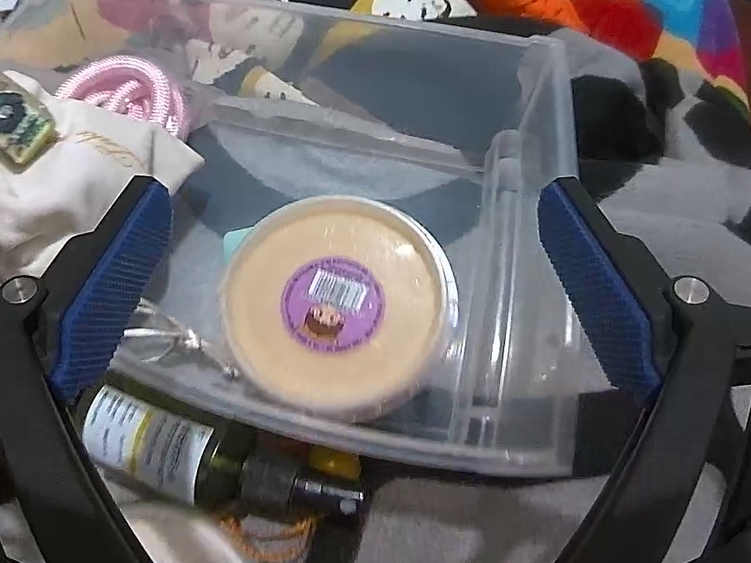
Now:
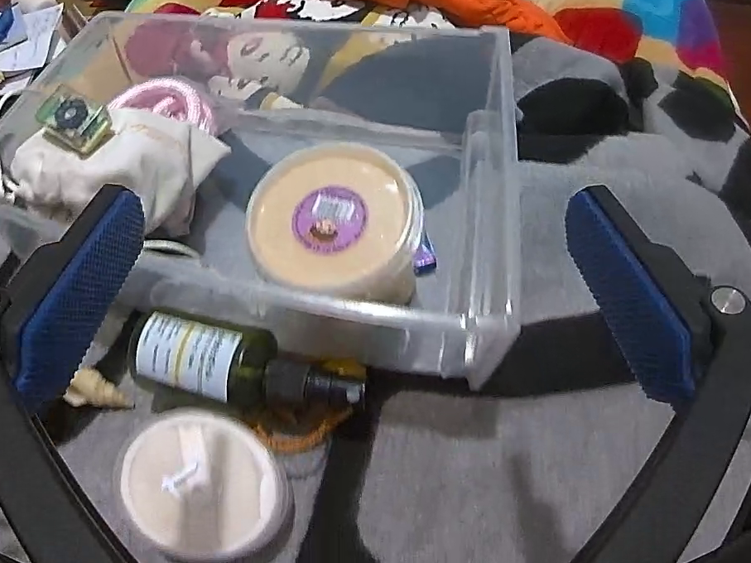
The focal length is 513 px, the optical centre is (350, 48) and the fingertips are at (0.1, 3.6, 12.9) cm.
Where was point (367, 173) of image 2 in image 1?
[384, 242]
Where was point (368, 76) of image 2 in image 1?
[372, 61]
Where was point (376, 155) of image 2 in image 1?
[395, 215]
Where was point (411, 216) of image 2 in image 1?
[442, 313]
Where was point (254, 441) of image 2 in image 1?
[227, 544]
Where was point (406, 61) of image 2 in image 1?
[419, 54]
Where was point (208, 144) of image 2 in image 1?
[175, 153]
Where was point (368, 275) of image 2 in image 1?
[381, 392]
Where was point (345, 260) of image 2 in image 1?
[352, 366]
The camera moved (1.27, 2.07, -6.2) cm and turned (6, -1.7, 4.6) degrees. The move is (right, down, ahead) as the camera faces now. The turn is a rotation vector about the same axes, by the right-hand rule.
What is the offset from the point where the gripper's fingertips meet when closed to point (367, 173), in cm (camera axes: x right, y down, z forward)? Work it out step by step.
Same point in image 1: (384, 242)
Lens distortion: small
Corrected for the turn = (384, 242) rotated by (-6, 1.7, -4.6) degrees = (420, 303)
Parallax in y = 303 − 173 = 130 px
Pixels from centre = 303 − 48 = 255 px
Depth = (focal length × move down − pixels from centre × move ahead) / parallax = (513 × 2.07 − 255 × (-6.2)) / 130 = (1061.91 − (-1581)) / 130 = 2642.91 / 130 = 20.3 cm
Right of the camera = (x − centre x) × depth / focal length = (367 − 350) × 20.3 / 513 = 0.7 cm
Down from the camera = (y − centre y) × depth / focal length = (173 − 48) × 20.3 / 513 = 4.9 cm
Offset = (right, down, depth) − fingertips = (0.7, 4.9, 20.3) − (0.1, 3.6, 12.9) = (0.6, 1.3, 7.4) cm
Would the fingertips close on that exact spot? no
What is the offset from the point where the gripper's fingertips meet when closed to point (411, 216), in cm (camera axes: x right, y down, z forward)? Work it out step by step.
Same point in image 1: (442, 313)
Lens distortion: too large to triangulate
Depth ≈ 17.6 cm
Right of the camera ≈ 2.2 cm
Down from the camera ≈ 6.0 cm
Offset = (right, down, depth) − fingertips = (2.2, 6.0, 17.6) − (0.1, 3.6, 12.9) = (2.1, 2.4, 4.7) cm
Would the fingertips close on that exact spot? no
